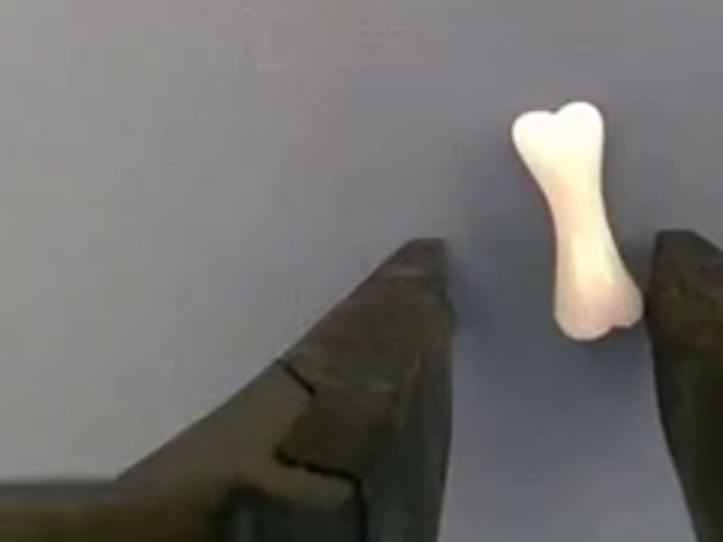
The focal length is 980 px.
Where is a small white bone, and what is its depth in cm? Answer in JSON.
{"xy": [579, 218], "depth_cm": 10.4}
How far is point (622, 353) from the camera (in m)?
0.106
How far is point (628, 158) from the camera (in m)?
0.105
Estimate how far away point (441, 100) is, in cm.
10.5
